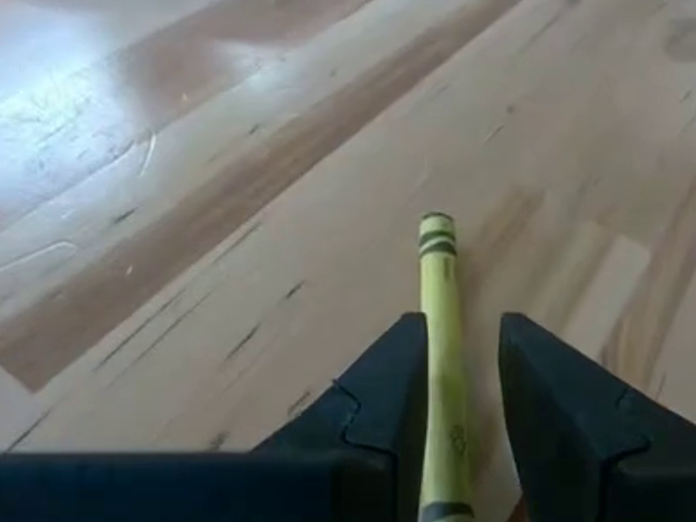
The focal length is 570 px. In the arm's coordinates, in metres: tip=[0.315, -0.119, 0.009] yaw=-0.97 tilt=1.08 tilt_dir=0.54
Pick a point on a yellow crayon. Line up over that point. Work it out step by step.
Yellow crayon: pixel (443, 371)
Going straight down, the gripper lands at: (462, 369)
Error right in the image ≈ -0.003 m
Error up in the image ≈ -0.001 m
Image right, in the arm's axes = (cos(yaw), sin(yaw)) = (cos(-0.97), sin(-0.97)) = (0.565, -0.825)
Image up, in the arm's axes = (-sin(yaw), cos(yaw)) = (0.825, 0.565)
Move = error right · image right + error up · image up = -0.003 · (0.565, -0.825) + (-0.001) · (0.825, 0.565) = (-0.003, 0.002) m
Goal = tip + move = (0.315, -0.119) + (-0.003, 0.002) = (0.312, -0.117) m
Length of the move = √((-0.003)² + 0.002²) = 0.004 m
Already lined up (within 0.02 m)? 0.004 < 0.02, so yes
